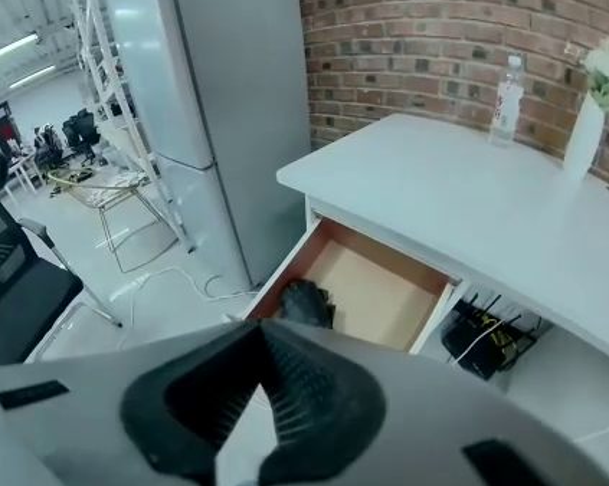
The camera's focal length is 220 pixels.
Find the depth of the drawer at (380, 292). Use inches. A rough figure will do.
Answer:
about 18 in
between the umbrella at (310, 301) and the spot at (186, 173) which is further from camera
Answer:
the spot at (186, 173)
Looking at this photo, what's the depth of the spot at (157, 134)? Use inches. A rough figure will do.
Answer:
about 24 in
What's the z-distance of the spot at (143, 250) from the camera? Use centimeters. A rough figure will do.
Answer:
about 122 cm
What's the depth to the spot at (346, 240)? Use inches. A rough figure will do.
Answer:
about 20 in
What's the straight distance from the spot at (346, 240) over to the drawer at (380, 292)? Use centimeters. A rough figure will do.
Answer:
about 14 cm
